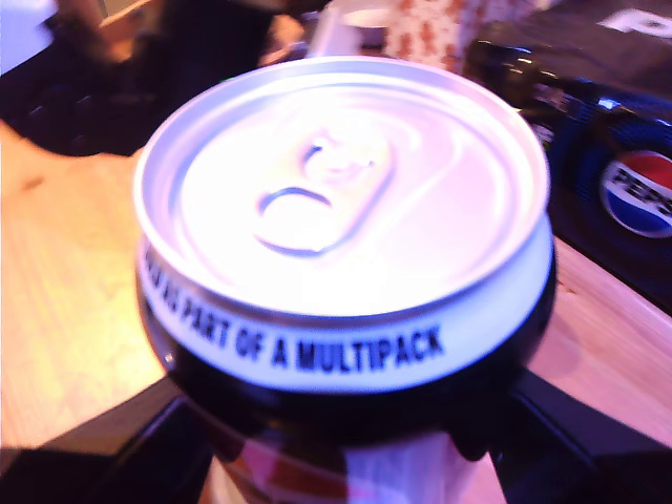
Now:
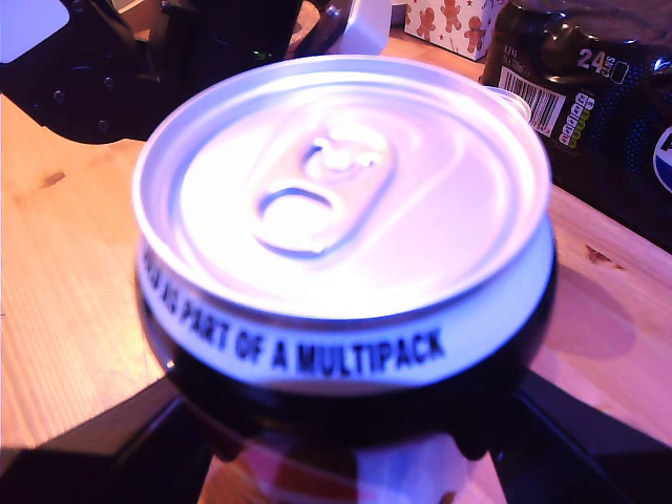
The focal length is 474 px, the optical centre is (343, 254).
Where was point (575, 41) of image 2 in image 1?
[535, 77]
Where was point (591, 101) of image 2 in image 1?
[550, 133]
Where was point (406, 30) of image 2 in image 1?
[386, 52]
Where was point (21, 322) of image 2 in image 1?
out of view
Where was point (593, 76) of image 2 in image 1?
[551, 110]
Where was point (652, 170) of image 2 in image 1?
[600, 200]
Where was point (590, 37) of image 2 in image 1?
[549, 74]
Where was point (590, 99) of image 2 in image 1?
[549, 131]
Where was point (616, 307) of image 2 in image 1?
[564, 328]
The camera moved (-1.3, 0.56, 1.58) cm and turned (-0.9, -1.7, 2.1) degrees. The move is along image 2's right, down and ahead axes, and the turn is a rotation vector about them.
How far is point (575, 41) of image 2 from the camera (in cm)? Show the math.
Match in image 1: (535, 77)
Lens distortion: small
Corrected for the turn = (535, 77) rotated by (0.9, 1.7, -2.1) degrees = (546, 59)
Parallax in x = 546 - 575 = -29 px
Pixels from centre = 546 - 343 = 203 px
Depth = (focal length * move right - pixels from centre * move ahead) / parallax = (474 * (-1.3) - 203 * 1.58) / (-29) = (-616.2 - 320.74) / (-29) = -936.94 / (-29) = 32.3 cm
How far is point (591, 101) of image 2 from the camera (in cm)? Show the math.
Match in image 1: (550, 133)
Lens distortion: small
Corrected for the turn = (550, 133) rotated by (0.9, 1.7, -2.1) degrees = (563, 115)
Parallax in x = 563 - 591 = -28 px
Pixels from centre = 563 - 343 = 220 px
Depth = (focal length * move right - pixels from centre * move ahead) / parallax = (474 * (-1.3) - 220 * 1.58) / (-28) = (-616.2 - 347.6) / (-28) = -963.8 / (-28) = 34.4 cm
